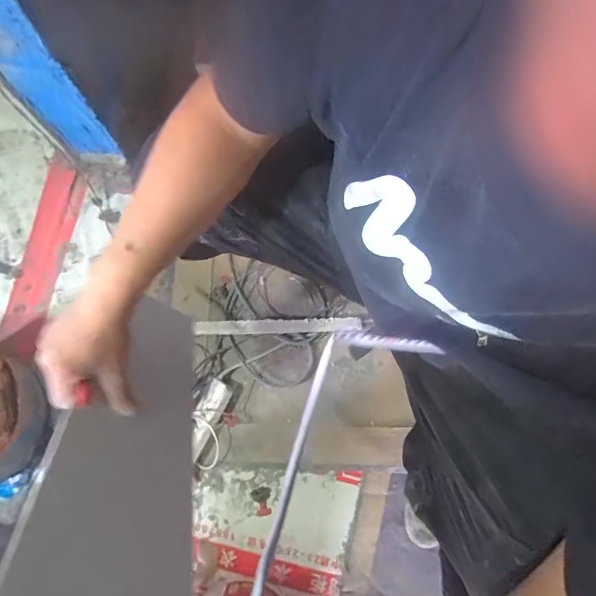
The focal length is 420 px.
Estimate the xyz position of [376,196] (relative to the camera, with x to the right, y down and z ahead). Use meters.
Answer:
(0.056, -0.073, 0.317)

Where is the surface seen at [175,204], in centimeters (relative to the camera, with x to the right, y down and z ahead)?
(-12.3, -9.2, 42.1)

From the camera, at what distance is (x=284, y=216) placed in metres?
0.56

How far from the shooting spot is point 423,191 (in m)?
0.28

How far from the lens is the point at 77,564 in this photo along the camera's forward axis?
33.5cm

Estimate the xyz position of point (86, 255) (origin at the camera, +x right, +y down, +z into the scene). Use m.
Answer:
(-0.479, -0.096, 0.936)

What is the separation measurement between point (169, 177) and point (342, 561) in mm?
799

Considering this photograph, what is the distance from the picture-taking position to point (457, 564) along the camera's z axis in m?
0.42

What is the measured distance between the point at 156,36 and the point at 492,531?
3.316 feet

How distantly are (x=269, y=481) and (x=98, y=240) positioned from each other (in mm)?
655

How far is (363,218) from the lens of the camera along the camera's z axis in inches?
13.63

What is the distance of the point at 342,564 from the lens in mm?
821

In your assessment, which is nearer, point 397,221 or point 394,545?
point 397,221

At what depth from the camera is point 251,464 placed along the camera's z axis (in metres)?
0.85

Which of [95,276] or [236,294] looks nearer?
[95,276]

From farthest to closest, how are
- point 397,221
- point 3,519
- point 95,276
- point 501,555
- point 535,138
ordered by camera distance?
point 3,519, point 95,276, point 501,555, point 397,221, point 535,138

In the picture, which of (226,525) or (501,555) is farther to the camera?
(226,525)

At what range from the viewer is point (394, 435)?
2.804 ft

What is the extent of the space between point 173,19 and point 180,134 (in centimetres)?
64.7

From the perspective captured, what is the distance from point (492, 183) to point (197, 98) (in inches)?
11.42

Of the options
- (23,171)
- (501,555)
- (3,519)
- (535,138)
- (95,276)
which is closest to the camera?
(535,138)

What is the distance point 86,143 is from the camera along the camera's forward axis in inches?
33.52

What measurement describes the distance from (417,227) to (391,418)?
64.1 cm
